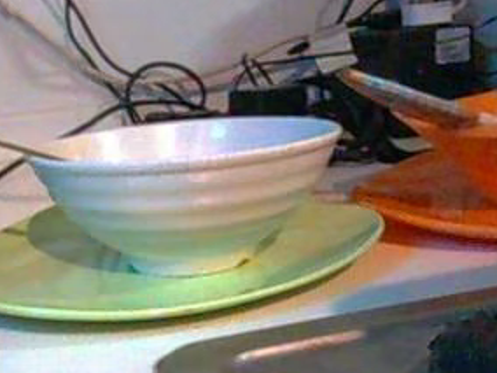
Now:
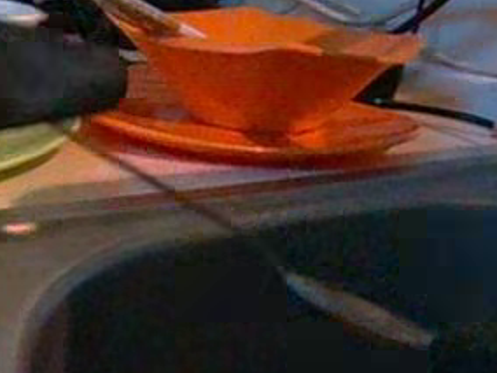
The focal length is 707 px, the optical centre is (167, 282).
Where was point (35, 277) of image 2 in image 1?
out of view
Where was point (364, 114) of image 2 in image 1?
out of view
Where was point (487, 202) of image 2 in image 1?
out of view
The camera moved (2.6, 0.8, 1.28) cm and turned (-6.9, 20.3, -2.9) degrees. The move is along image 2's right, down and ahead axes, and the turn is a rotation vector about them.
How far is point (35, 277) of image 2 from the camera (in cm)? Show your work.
In image 1: out of view, so can't triangulate
Depth by eye ≈ 23.2 cm
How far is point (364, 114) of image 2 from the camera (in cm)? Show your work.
In image 1: out of view, so can't triangulate
Depth by eye ≈ 45.9 cm
